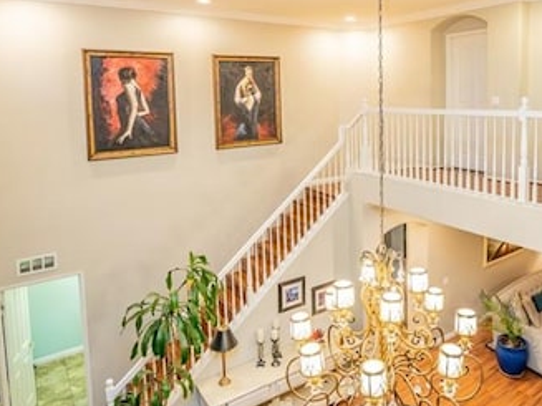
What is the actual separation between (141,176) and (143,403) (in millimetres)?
2613

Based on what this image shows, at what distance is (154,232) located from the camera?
6.58 m

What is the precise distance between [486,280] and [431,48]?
4111 millimetres

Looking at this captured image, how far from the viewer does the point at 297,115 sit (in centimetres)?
766

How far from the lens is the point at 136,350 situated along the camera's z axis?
17.0 ft

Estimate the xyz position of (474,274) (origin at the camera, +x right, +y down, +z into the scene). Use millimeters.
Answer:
(3478, 1203, 8290)

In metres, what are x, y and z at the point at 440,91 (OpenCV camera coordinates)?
(2.64, -1.73, 7.48)

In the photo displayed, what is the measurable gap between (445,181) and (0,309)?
532 cm

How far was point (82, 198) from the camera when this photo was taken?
239 inches

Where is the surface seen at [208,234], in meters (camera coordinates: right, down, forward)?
(-0.84, 0.42, 6.96)

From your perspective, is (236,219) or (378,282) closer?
(378,282)

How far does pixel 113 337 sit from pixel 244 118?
10.8 ft

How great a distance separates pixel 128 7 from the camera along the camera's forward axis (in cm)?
605

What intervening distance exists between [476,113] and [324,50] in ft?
11.4

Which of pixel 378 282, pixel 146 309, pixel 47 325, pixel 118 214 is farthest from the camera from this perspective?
pixel 47 325

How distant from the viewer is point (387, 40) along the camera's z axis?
7827mm

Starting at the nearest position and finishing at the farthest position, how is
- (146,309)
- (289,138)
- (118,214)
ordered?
(146,309)
(118,214)
(289,138)

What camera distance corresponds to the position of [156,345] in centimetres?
508

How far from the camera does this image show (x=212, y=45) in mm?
6713

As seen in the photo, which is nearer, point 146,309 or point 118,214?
point 146,309

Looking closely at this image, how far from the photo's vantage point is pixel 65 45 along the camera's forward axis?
5.78 metres

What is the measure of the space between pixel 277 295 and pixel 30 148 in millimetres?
3291

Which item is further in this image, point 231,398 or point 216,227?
point 216,227
